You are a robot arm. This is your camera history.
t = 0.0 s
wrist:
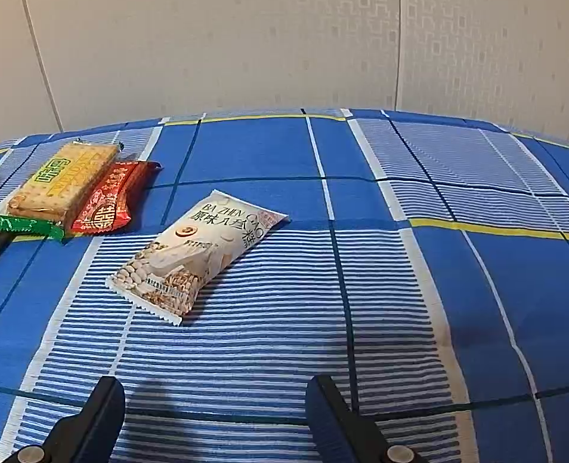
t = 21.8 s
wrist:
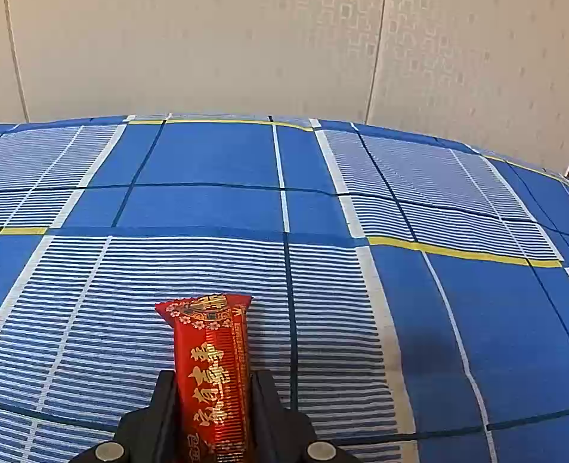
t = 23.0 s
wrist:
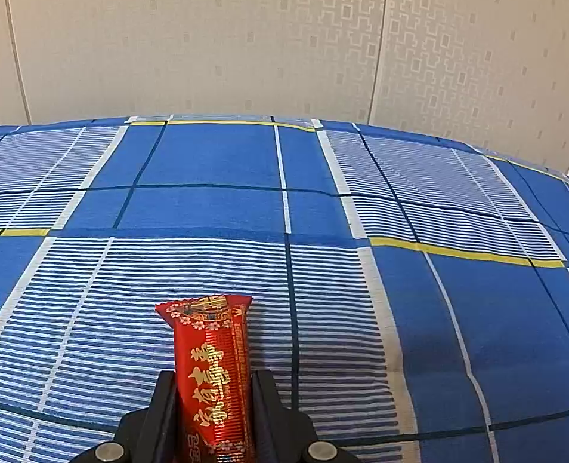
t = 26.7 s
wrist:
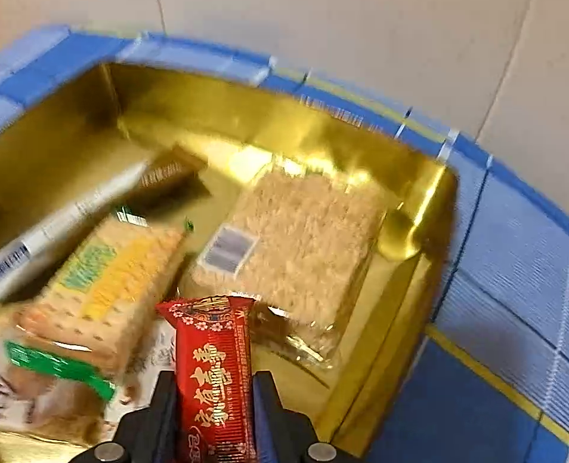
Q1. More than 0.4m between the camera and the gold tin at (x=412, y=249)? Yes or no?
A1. No

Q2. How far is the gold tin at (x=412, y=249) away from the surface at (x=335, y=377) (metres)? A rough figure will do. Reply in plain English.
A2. About 0.08m apart.

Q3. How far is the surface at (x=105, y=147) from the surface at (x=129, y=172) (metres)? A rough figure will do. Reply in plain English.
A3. Straight line: 0.05m.

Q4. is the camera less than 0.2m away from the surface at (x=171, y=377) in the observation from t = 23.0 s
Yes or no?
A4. Yes

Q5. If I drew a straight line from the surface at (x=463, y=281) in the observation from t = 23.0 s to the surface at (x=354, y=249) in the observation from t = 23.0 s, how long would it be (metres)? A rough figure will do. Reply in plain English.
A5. Just about 0.06m.

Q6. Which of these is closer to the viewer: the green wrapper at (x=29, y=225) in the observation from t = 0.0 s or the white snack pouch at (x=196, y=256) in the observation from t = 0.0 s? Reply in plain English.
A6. The white snack pouch sits closer.

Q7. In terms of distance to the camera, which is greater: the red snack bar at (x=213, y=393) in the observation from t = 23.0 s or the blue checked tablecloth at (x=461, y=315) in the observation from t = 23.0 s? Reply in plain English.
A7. The blue checked tablecloth is deeper.

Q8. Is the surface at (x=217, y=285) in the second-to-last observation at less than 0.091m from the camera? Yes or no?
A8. No

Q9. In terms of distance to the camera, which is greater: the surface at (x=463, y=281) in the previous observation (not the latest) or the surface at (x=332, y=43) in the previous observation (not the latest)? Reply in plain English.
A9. The surface at (x=332, y=43) in the previous observation (not the latest) lies farther out.

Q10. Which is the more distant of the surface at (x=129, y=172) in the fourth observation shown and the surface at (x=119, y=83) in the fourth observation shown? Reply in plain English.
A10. Looks like the surface at (x=119, y=83) in the fourth observation shown.

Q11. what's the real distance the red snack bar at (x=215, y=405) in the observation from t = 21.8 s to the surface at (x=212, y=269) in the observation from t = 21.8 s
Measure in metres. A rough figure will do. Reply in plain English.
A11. Looks like 0.08m.

